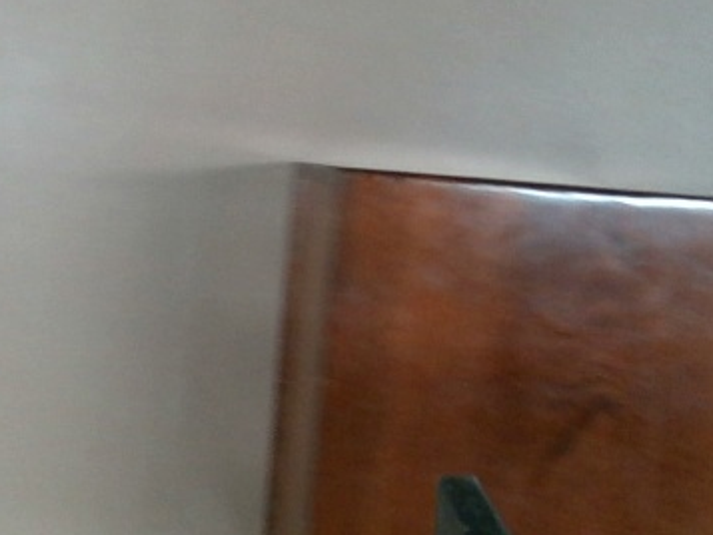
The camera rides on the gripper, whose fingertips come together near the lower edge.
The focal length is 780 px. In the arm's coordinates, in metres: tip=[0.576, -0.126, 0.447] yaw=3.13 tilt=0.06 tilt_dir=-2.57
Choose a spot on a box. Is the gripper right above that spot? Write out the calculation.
Box: at (528, 416)
Spot straight below the gripper: (214, 271)
Error right in the picture: about 0.170 m
Error up in the picture: about -0.059 m
Picture right, in the arm's axes = (cos(yaw), sin(yaw)) = (cos(3.13), sin(3.13)) = (-1.000, 0.012)
Picture up, in the arm's axes = (-sin(yaw), cos(yaw)) = (-0.012, -1.000)
Move = error right * picture right + error up * picture up = 0.170 * (-1.000, 0.012) + (-0.059) * (-0.012, -1.000) = (-0.169, 0.061) m
New position = tip + move = (0.576, -0.126) + (-0.169, 0.061) = (0.407, -0.065) m
Distance to move = sqrt((-0.169)^2 + 0.061^2) = 0.180 m
Lined up (within 0.02 m)? 0.180 >= 0.02, so no
